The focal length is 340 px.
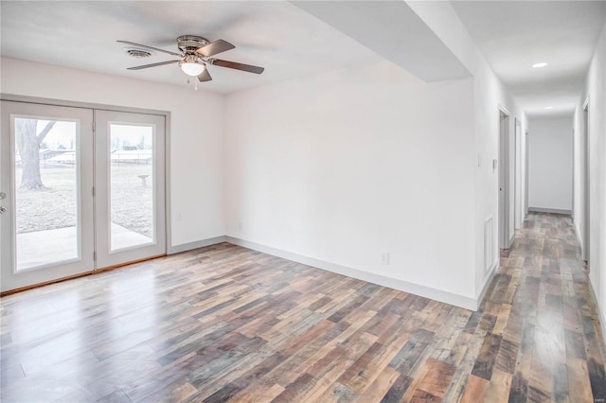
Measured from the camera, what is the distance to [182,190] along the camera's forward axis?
17.6ft

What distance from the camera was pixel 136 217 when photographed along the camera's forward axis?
4.91 m

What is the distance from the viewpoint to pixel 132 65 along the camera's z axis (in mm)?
4012

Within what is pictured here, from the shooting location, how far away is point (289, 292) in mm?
3711

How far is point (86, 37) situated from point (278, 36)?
5.68ft

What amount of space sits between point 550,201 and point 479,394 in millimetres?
8990

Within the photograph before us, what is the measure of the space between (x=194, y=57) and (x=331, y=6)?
1816mm

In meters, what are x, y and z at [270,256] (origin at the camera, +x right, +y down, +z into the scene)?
(-0.48, 0.82, 5.07)

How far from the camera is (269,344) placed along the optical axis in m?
2.66

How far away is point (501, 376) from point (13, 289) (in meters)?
4.76

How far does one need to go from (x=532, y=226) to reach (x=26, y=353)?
27.5ft

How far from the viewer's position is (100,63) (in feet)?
12.8

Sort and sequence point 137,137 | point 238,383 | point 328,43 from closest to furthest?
point 238,383 < point 328,43 < point 137,137

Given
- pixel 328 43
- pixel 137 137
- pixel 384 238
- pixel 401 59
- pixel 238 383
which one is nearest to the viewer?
pixel 238 383

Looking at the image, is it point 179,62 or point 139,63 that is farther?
point 139,63

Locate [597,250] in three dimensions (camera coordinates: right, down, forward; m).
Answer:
(2.76, 0.46, 3.22)

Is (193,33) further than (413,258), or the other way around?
(413,258)

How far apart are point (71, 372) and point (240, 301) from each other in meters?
1.49

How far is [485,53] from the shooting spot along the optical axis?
3445mm

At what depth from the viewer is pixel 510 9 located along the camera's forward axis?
248 cm

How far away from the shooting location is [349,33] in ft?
7.00

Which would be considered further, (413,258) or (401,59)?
(413,258)

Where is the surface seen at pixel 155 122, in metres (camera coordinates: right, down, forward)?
(-2.15, -1.15, 5.00)
